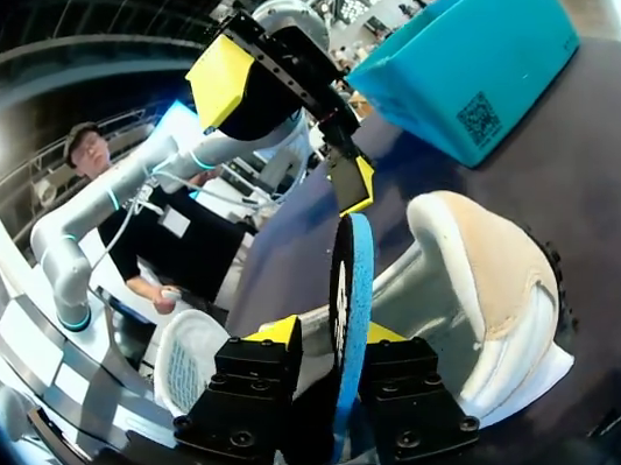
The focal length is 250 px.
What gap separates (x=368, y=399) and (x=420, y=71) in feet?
0.741

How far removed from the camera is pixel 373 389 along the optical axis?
64 millimetres

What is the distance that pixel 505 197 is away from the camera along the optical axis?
0.527 feet

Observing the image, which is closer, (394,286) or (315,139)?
(394,286)

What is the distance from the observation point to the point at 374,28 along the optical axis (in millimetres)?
5063

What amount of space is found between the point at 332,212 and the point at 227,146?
0.239 m

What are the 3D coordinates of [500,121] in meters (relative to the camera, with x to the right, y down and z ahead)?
(0.191, -0.113, 0.175)

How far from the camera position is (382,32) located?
507.0 centimetres

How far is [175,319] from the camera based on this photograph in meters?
0.097

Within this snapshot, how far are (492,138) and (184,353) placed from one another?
0.302 m

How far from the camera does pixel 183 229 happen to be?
87.4 centimetres

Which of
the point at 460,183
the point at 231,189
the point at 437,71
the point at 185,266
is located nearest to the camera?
the point at 437,71

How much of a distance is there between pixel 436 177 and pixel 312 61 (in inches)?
7.65

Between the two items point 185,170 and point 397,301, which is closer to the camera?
point 397,301

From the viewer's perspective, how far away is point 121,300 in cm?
204.3

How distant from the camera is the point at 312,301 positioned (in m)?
0.334

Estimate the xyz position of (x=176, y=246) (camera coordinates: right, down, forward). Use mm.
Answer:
(-529, 57, 864)

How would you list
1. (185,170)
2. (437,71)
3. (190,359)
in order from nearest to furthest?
(190,359)
(437,71)
(185,170)

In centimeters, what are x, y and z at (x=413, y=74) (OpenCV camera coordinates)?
(8.5, -13.5, 16.3)

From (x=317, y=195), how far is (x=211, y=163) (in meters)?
0.272

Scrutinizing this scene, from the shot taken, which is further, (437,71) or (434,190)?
(434,190)

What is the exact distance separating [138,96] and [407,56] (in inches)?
269.71

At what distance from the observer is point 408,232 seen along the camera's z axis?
251mm
